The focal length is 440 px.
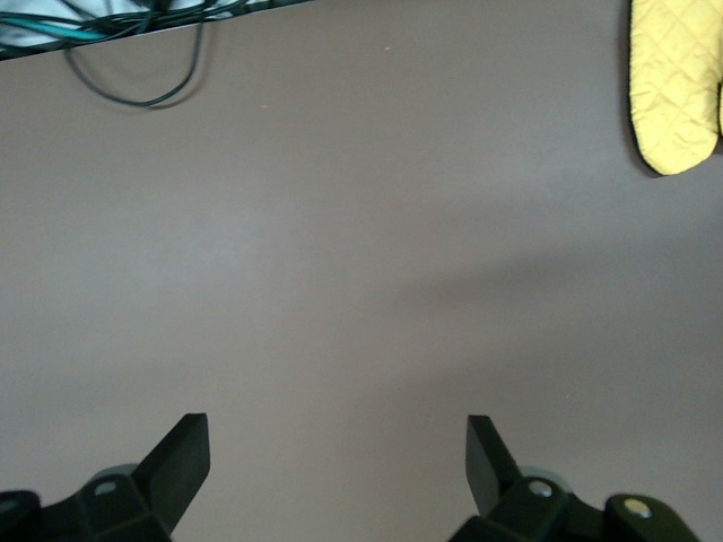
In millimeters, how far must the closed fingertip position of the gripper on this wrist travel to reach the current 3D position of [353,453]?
412

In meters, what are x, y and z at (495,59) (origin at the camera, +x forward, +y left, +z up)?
(0.502, -0.150, 0.250)

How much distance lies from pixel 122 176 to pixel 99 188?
3.0 centimetres

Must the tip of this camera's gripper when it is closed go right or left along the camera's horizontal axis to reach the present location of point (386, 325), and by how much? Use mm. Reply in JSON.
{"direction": "right", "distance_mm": 37}

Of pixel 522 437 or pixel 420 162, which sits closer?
pixel 420 162

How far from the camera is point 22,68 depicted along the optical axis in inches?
19.22

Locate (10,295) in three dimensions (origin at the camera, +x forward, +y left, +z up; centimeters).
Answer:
(51.4, 42.0, -2.3)

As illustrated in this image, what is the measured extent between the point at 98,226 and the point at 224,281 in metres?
0.159

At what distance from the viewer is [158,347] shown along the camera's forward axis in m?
0.525

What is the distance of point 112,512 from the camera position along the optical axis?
0.321 feet

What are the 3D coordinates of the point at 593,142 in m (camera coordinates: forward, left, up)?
(0.515, -0.271, 0.158)

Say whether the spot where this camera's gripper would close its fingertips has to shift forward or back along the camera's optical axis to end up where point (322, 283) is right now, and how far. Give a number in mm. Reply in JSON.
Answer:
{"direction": "forward", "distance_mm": 358}

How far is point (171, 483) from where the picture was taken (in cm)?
12.3

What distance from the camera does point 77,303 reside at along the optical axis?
0.517m

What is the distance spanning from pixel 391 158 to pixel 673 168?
329 mm

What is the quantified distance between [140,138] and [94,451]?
1.262 ft

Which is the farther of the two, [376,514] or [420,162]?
[376,514]

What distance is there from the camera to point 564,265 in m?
0.529

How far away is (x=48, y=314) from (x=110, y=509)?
0.528m

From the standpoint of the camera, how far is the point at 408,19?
495 millimetres

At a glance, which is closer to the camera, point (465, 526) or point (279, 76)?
point (465, 526)

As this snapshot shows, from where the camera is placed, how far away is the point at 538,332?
1.759 ft

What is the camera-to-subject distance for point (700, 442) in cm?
55.7

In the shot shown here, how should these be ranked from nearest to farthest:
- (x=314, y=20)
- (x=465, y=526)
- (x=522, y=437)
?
(x=465, y=526), (x=314, y=20), (x=522, y=437)

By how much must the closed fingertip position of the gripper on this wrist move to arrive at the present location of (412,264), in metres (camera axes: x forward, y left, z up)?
(0.359, -0.067, 0.075)

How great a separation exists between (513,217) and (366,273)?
0.616 ft

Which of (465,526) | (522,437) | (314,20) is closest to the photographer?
(465,526)
